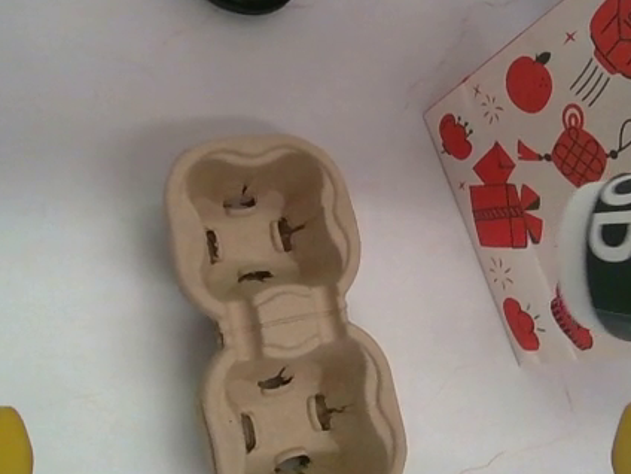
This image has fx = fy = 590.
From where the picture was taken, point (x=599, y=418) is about 18.1 inches away.
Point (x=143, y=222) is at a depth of 13.8 inches.
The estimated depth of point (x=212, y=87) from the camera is 15.5 inches.
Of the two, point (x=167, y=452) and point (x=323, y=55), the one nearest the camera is point (x=167, y=452).
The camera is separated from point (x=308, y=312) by 12.5 inches.
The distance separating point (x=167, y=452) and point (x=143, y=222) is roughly 5.2 inches.
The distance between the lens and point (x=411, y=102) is 18.3 inches.
